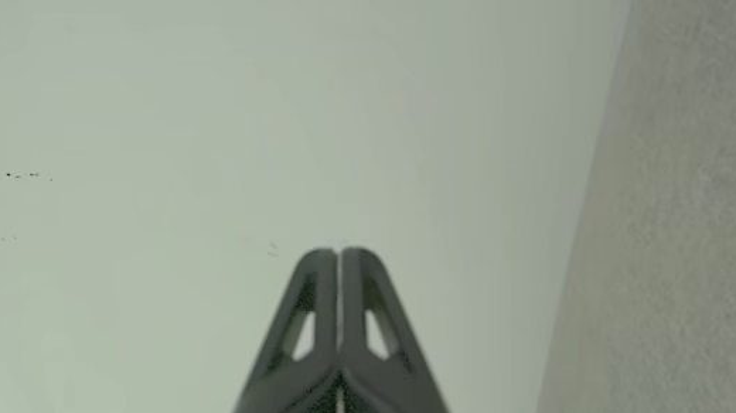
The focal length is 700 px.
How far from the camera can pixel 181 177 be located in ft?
2.269

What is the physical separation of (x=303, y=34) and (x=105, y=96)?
199 mm

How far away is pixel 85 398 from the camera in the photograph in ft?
2.797

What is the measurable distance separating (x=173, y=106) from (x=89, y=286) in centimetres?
25.2

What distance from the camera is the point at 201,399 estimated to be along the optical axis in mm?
861

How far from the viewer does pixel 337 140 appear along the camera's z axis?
67.4 centimetres

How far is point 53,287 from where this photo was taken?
758 mm

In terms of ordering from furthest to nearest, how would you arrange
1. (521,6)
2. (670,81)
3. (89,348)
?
(89,348)
(521,6)
(670,81)

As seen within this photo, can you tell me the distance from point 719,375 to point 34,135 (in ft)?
2.053

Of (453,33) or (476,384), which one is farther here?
(476,384)

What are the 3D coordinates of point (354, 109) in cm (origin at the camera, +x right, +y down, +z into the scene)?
(-1.3, -9.2, 65.6)

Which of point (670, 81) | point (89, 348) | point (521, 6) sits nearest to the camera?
point (670, 81)

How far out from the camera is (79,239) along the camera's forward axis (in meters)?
0.727

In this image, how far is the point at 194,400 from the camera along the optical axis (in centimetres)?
86.2

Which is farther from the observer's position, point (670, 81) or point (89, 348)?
point (89, 348)

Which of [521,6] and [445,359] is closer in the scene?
[521,6]

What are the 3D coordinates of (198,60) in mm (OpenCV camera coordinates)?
(-155, -134, 626)

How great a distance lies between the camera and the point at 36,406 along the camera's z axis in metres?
0.858

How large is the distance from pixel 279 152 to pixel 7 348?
1.427 feet

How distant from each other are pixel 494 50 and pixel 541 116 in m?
0.084

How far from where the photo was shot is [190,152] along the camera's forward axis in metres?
0.676

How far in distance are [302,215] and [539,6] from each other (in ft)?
1.001

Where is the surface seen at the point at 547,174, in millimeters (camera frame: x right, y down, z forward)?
(179, -32, 701)
